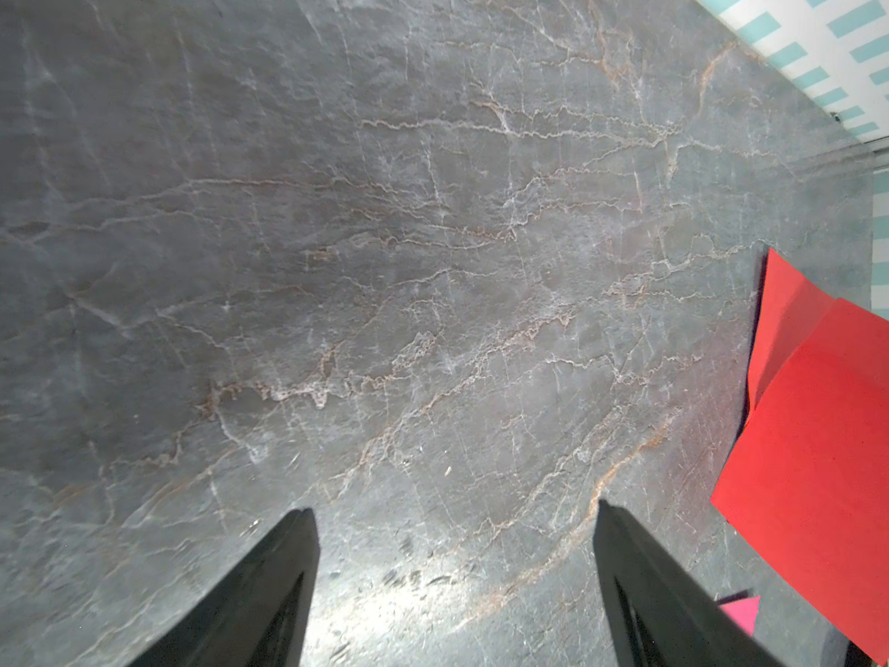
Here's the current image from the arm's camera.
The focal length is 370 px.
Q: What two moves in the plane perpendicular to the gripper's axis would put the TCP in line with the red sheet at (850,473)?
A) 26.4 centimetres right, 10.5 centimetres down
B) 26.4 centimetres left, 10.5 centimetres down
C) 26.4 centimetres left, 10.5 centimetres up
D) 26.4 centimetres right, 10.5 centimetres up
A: A) 26.4 centimetres right, 10.5 centimetres down
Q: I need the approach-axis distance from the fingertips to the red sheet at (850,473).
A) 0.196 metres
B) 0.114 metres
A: B) 0.114 metres
